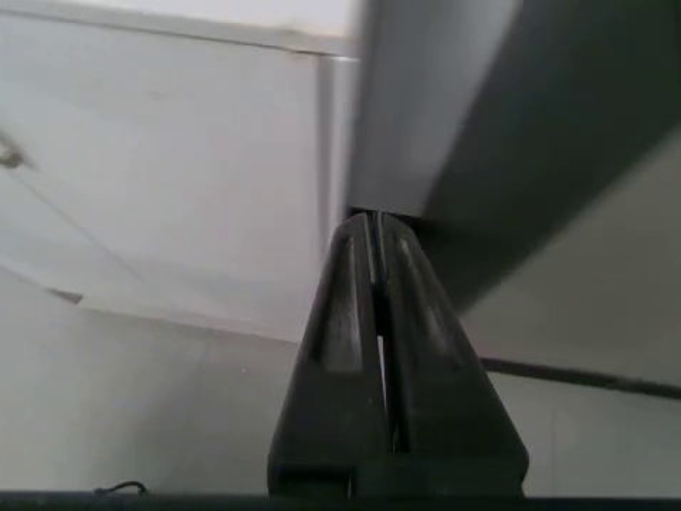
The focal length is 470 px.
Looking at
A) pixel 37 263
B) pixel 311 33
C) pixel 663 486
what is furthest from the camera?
pixel 663 486

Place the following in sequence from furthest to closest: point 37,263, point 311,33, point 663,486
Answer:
point 663,486, point 37,263, point 311,33

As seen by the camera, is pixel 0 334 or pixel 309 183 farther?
pixel 0 334

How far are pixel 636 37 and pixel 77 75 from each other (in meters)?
0.327

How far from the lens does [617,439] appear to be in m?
1.016

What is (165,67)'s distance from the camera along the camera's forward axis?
270mm

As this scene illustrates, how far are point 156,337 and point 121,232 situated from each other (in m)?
0.564

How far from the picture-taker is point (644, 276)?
46.9cm

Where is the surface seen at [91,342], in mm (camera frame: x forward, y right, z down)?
(1020, -549, 192)

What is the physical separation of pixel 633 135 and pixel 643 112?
19mm

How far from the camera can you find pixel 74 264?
0.690 meters

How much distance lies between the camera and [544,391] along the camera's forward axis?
103.9 centimetres

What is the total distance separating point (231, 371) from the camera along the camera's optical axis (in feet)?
3.345

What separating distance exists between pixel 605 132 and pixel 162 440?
0.996m

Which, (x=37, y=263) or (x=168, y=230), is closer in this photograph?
(x=168, y=230)

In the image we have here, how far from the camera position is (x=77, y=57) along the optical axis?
0.272 meters

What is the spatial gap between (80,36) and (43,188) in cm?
24.5

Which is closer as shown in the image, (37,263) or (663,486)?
(37,263)

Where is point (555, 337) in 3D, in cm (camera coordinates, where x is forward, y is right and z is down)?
(70.0, 32.4, 12.3)

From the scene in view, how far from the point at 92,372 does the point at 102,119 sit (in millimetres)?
849

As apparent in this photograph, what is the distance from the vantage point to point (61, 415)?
3.228 feet

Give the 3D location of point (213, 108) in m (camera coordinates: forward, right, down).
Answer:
(0.299, -0.082, -0.095)

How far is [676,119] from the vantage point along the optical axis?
26.9 cm
